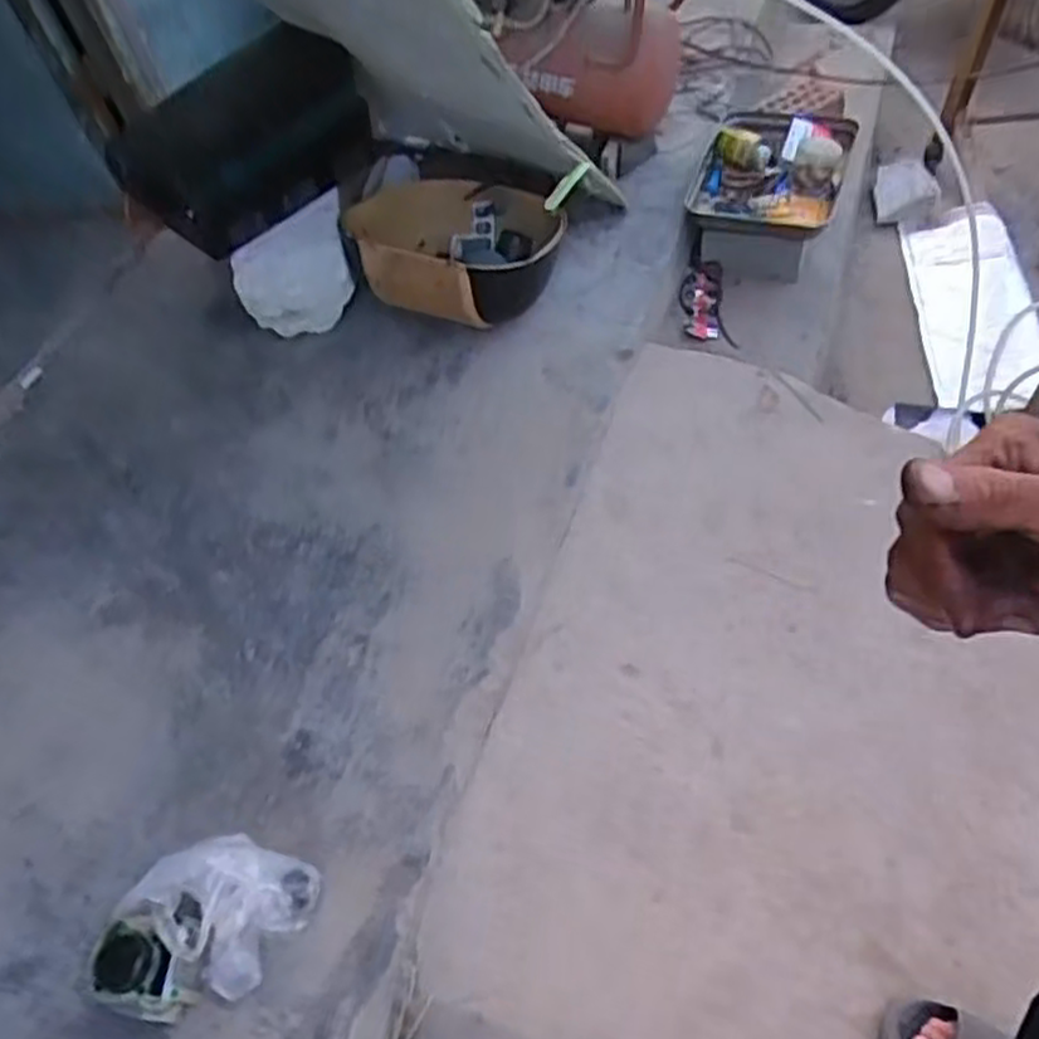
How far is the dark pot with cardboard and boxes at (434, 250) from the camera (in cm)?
145.7
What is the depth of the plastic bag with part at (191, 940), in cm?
97.2
